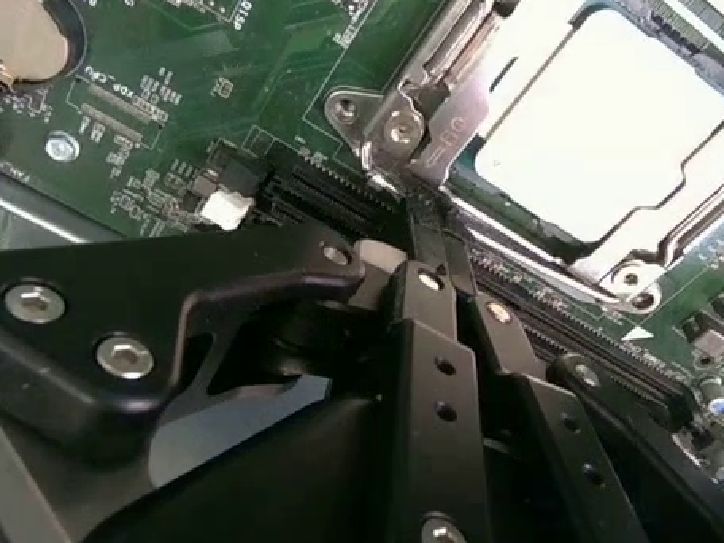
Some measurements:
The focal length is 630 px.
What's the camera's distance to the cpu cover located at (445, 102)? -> 13.3 centimetres or so.
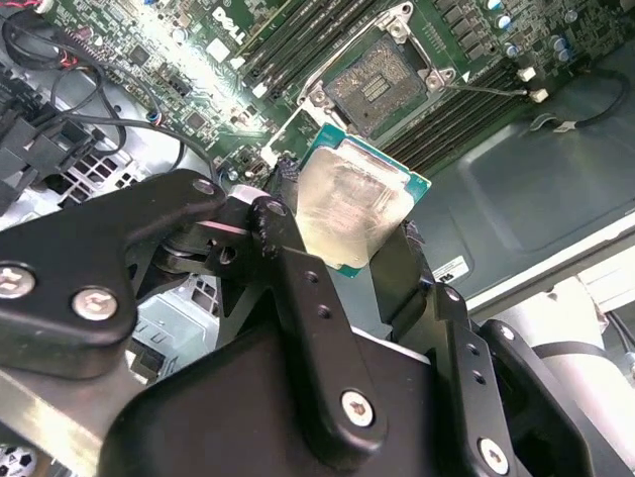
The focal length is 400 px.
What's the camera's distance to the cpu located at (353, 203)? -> 14.5 centimetres or so.
